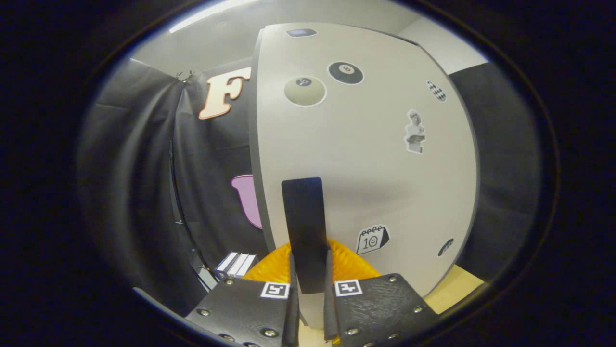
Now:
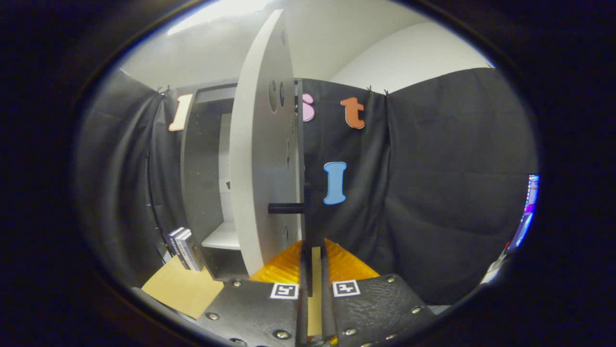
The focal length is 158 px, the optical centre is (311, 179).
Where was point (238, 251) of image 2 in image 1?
hidden
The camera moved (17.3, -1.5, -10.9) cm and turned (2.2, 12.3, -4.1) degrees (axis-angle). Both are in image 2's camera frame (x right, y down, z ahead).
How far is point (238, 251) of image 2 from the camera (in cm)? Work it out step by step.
Match in image 1: hidden, so can't triangulate
Depth by eye ≈ 67.5 cm
